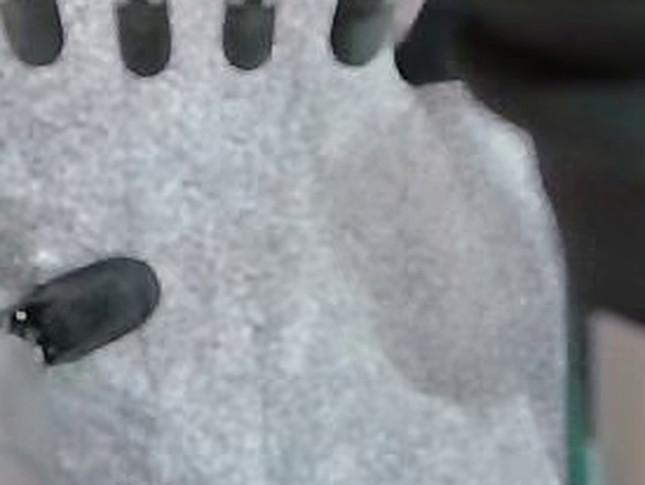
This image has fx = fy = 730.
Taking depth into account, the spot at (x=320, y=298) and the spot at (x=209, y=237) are 11.4 cm apart.
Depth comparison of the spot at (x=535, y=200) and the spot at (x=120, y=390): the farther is the spot at (x=535, y=200).
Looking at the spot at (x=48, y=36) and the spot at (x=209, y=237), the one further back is the spot at (x=209, y=237).
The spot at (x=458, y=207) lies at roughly 71.4 cm from the camera.
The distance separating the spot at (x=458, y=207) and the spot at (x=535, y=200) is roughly 7.9 cm.
